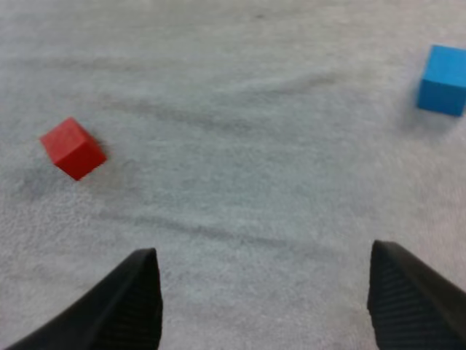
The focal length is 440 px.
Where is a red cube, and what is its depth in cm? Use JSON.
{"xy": [73, 149], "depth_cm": 43.2}
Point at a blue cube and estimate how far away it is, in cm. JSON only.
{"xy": [444, 90], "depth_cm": 37.4}
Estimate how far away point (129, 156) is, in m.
0.459
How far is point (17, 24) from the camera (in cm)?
59.3
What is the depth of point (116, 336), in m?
0.087
